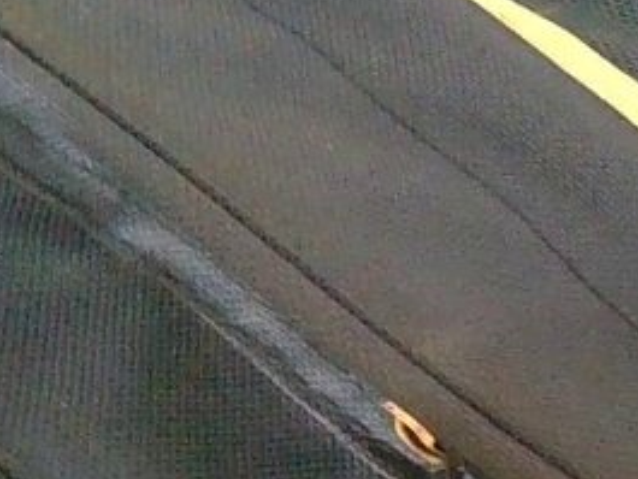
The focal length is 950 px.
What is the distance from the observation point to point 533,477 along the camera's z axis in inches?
4.46

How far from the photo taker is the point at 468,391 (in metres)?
0.119

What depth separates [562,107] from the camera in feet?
0.452

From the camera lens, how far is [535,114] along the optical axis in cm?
13.8

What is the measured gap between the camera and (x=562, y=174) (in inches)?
5.35

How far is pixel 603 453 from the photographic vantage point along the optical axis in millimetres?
116

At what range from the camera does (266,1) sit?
0.493ft

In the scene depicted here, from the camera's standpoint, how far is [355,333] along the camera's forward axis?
123 millimetres

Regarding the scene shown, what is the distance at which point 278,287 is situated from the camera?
12.7cm
